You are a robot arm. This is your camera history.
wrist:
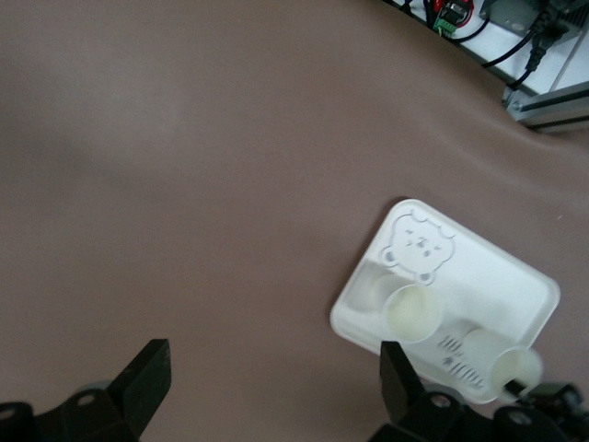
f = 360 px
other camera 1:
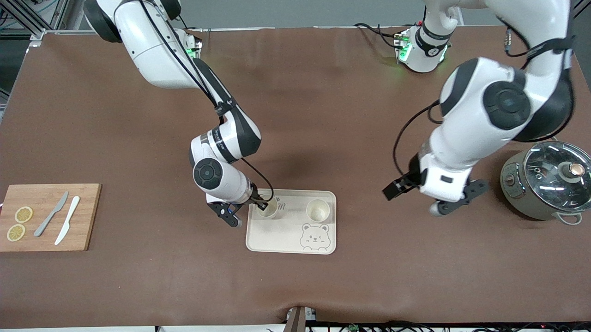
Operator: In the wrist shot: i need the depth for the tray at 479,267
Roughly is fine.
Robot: 528mm.
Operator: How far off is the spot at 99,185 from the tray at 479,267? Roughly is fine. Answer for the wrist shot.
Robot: 543mm.
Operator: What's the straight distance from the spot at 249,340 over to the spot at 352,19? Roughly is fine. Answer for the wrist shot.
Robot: 457mm.
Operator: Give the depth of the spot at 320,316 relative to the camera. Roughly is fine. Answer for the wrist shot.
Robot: 514mm.
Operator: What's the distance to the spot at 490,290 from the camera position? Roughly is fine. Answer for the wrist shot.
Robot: 535mm.
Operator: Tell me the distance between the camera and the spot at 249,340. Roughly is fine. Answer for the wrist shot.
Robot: 507mm.
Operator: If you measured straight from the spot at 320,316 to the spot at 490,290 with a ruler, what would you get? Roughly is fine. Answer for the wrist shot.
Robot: 260mm.
